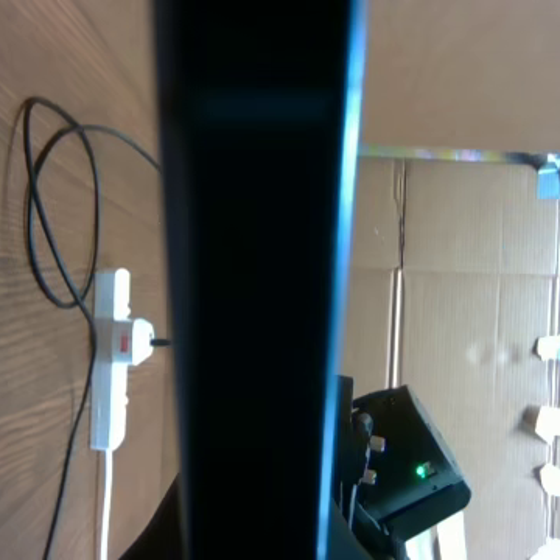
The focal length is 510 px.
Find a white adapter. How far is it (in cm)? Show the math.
Position in the image: (123, 333)
Opposite edges: (119, 446), (125, 269)
Apparent size = sqrt((125 - 119)^2 + (446 - 269)^2) = 177 px
True size ≈ 20.9 cm
Distance = focal length * true size / apparent size = 510 * 20.9 / 177 = 60.2 cm
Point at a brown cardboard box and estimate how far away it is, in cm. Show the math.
Position in the image: (507, 262)
Opposite edges: (466, 532), (488, 164)
Apparent size = sqrt((488 - 466)^2 + (532 - 164)^2) = 369 px
True size ≈ 70.3 cm
Distance = focal length * true size / apparent size = 510 * 70.3 / 369 = 97.2 cm
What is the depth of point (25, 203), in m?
0.400
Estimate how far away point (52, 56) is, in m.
0.438
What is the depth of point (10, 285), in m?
0.383
